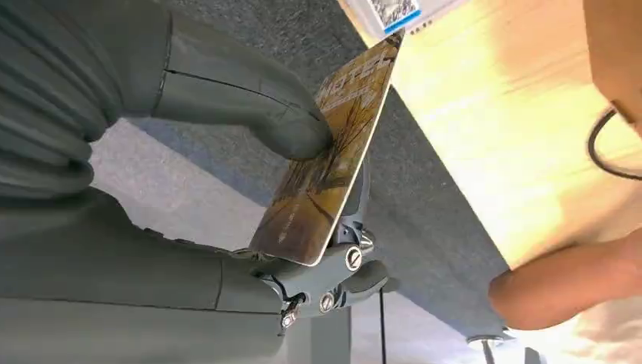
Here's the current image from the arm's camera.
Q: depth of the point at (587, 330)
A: 42.5 centimeters
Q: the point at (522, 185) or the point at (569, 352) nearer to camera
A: the point at (522, 185)
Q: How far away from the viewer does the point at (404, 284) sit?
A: 227.9 centimeters
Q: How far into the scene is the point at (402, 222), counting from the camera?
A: 171.5 centimeters
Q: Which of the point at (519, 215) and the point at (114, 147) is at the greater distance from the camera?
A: the point at (114, 147)
